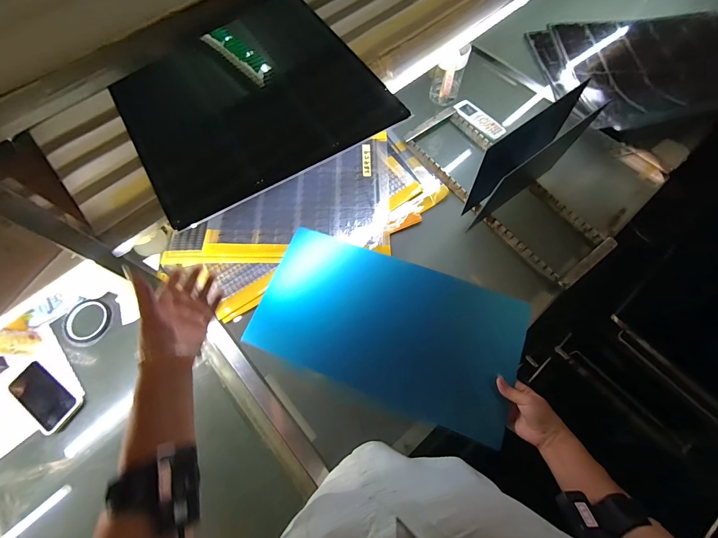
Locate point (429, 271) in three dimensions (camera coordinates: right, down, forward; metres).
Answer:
(0.141, 0.005, 0.651)

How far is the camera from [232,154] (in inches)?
19.13

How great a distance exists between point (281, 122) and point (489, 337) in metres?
0.52

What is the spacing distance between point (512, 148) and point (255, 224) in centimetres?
61.9

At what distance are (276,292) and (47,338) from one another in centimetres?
51.9

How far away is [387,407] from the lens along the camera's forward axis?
0.64 m

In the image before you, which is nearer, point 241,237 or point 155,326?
point 155,326

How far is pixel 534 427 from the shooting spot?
0.52m

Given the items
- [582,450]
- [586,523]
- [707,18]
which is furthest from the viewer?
[707,18]

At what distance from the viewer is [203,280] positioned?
48.5 cm

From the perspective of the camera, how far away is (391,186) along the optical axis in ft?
2.71

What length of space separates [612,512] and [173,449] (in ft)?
1.64

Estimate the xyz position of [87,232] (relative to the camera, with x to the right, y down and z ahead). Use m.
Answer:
(-0.361, -0.048, 0.436)

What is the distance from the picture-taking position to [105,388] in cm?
69.7

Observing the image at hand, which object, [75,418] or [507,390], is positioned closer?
[507,390]

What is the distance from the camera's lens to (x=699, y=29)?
1.04 meters

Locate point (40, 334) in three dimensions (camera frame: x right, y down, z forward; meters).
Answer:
(-0.683, 0.141, 0.700)

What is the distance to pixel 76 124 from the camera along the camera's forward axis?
0.56 metres

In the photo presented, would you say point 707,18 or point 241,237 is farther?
point 707,18

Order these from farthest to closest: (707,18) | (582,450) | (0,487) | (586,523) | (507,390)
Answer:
(707,18), (0,487), (507,390), (582,450), (586,523)

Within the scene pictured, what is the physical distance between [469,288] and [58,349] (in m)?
0.87

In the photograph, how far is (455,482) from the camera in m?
0.28

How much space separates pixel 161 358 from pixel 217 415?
0.34m
